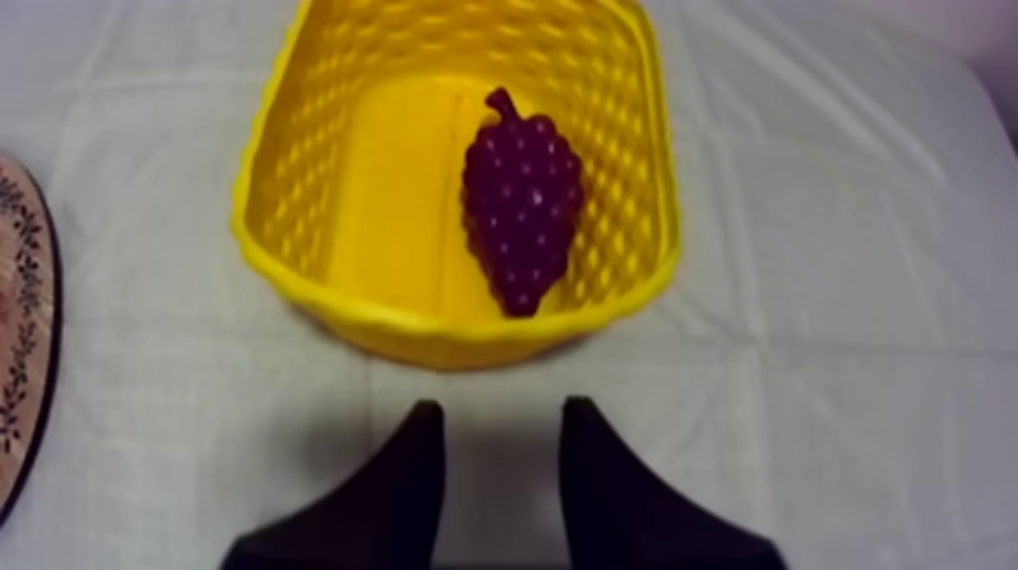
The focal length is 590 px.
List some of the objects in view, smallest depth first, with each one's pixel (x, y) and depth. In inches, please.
- purple toy grapes: [524, 196], 11.6 in
- yellow plastic basket: [346, 197], 12.5 in

